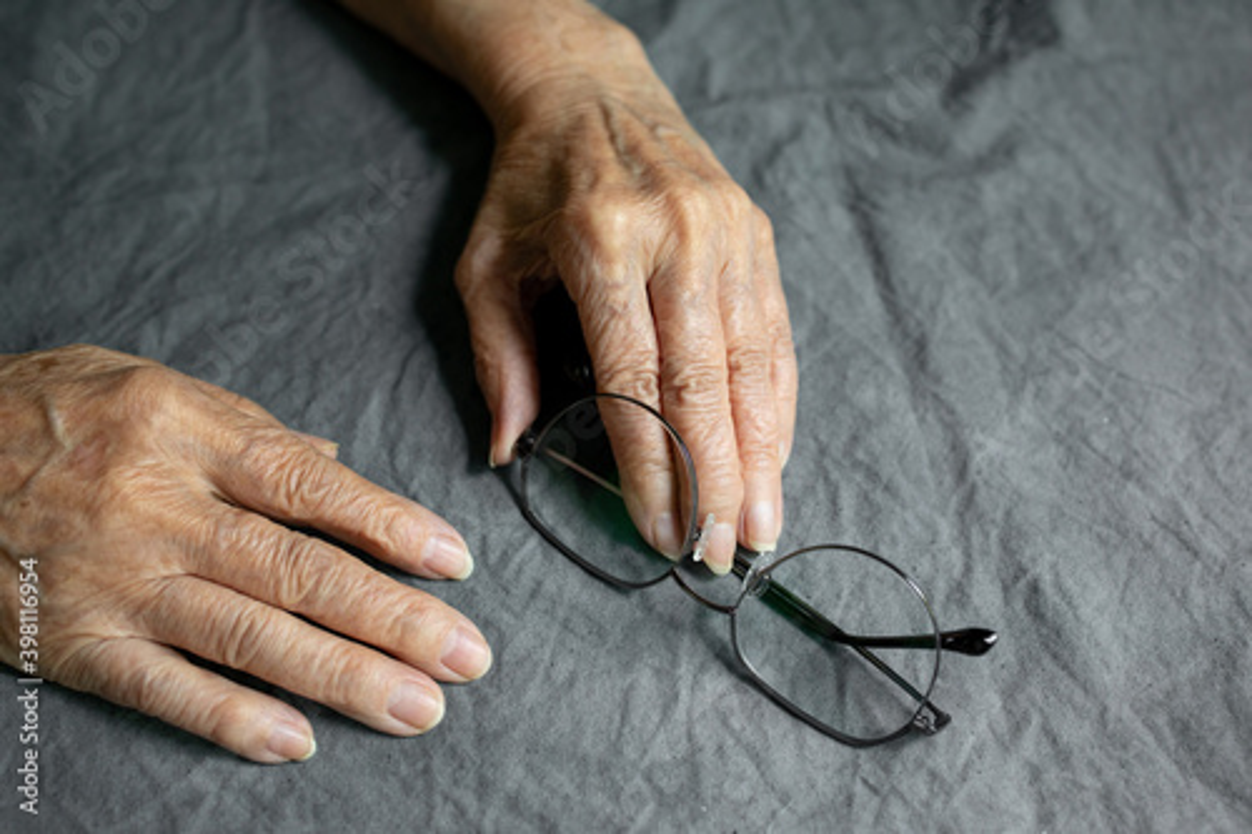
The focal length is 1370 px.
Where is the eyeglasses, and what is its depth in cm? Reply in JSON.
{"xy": [774, 604], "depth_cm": 35.8}
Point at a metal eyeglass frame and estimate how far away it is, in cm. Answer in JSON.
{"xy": [767, 589], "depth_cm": 35.8}
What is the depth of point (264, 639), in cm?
33.2
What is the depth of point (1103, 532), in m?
0.373
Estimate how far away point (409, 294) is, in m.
0.418
